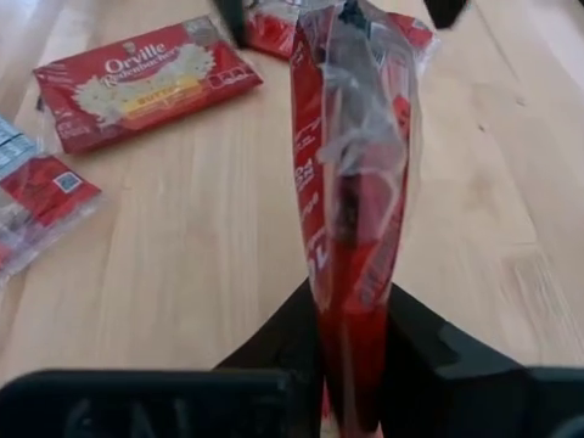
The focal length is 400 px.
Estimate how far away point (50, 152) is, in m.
0.277
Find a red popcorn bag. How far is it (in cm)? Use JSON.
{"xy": [121, 89], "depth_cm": 29.7}
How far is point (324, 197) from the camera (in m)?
0.072
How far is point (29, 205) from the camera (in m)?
0.243
